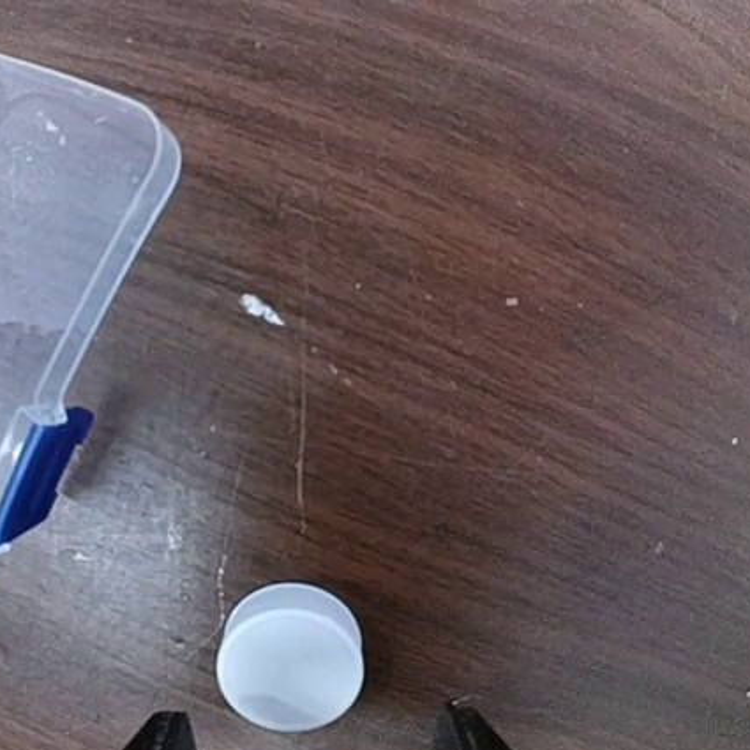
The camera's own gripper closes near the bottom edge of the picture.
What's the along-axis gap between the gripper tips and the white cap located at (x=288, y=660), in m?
About 0.017 m.
